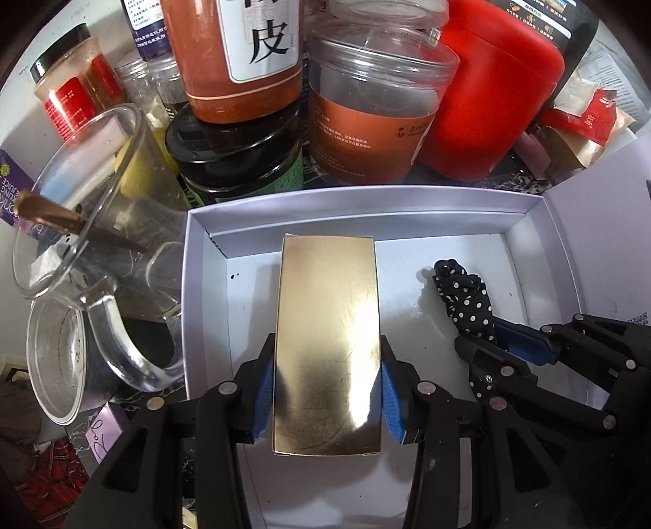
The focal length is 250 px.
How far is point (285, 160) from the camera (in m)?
0.115
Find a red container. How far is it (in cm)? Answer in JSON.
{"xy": [489, 118], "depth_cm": 11.4}
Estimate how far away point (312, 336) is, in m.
0.099
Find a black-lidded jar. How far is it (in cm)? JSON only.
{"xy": [249, 158], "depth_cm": 10.1}
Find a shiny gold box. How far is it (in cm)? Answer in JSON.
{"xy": [326, 386], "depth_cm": 9.3}
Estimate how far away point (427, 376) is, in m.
0.134
